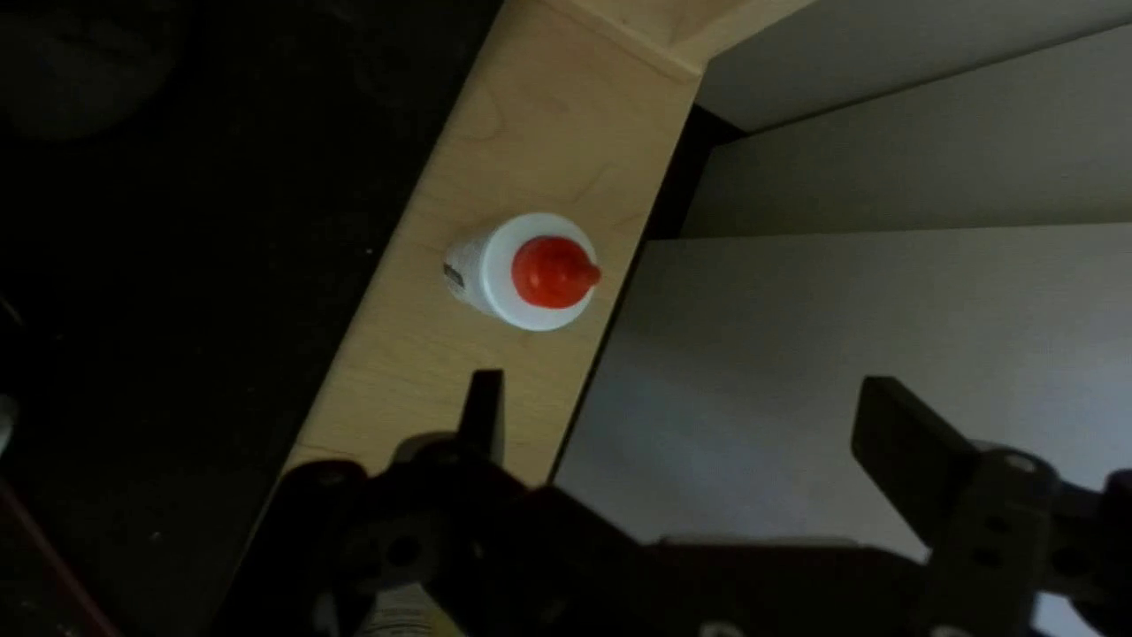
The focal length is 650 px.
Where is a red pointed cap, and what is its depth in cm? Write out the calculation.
Pixel: (555, 275)
Edges: (524, 245), (580, 301)
Span in pixels = √((580 - 524)² + (301 - 245)²) = 79 px
True span ≈ 2.5 cm
Distance = focal length × true span / span in pixels = 650 × 2.5 / 79 = 20.6 cm
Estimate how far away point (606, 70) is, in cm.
32.0
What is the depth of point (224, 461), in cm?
28.2
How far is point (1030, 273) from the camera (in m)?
0.486
